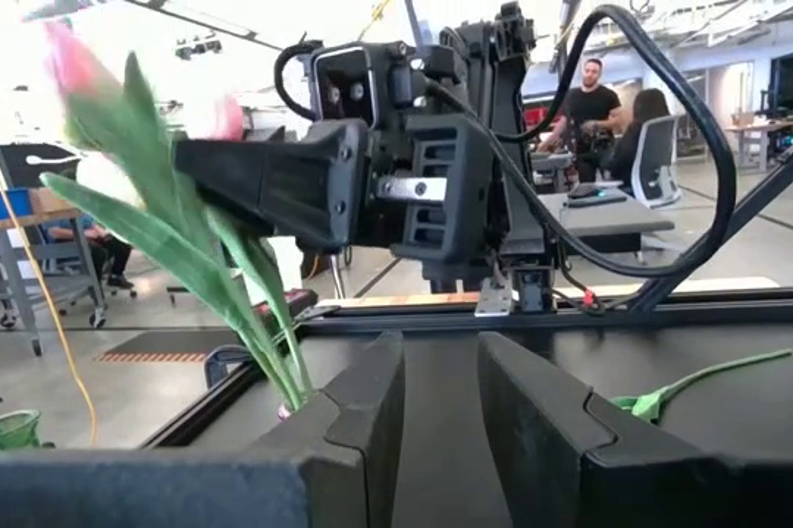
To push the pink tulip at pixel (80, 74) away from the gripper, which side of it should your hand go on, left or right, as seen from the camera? right
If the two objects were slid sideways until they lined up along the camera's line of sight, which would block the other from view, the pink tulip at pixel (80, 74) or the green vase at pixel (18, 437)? the pink tulip
